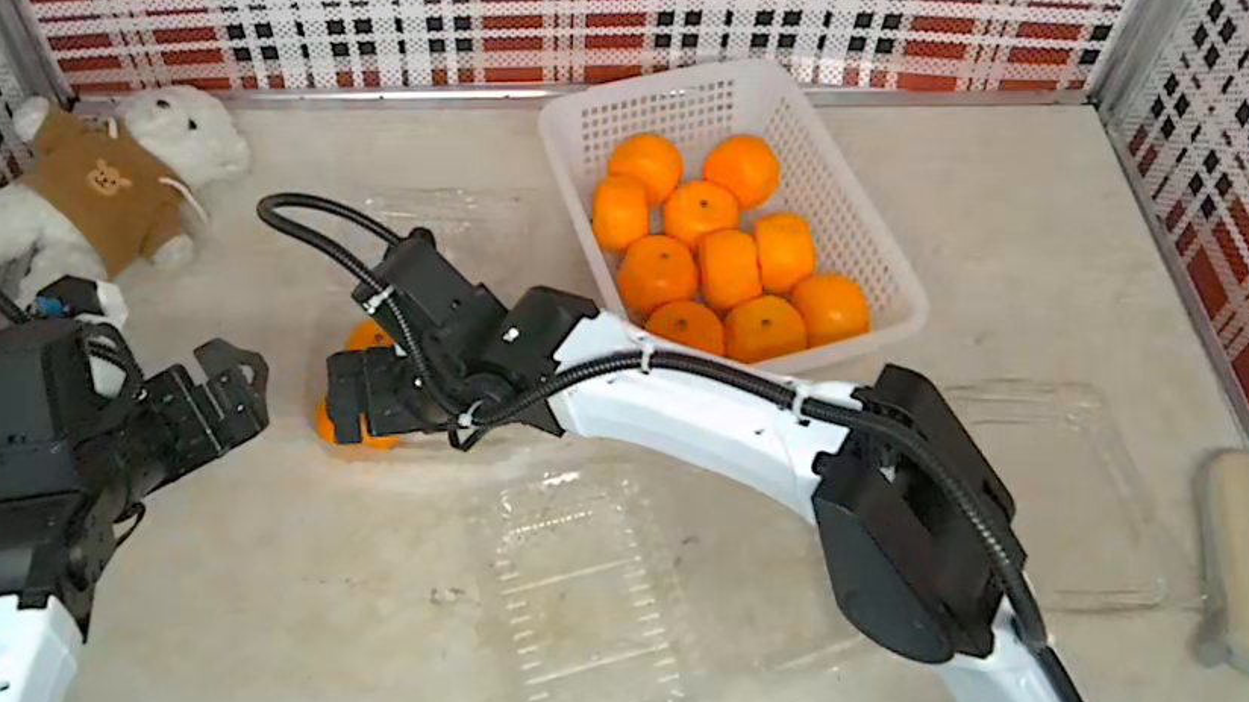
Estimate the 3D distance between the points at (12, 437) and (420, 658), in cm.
40.1
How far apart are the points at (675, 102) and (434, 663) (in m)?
0.57
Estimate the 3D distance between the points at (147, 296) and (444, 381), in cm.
49.6
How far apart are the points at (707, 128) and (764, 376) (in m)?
0.59
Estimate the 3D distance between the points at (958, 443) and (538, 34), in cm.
77.4
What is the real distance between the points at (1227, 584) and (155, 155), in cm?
99.1
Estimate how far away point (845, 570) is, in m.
0.54
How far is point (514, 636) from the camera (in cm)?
86.2
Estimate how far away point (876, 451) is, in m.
0.58
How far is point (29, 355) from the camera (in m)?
0.57
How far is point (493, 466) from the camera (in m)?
0.95
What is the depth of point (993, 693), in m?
0.58
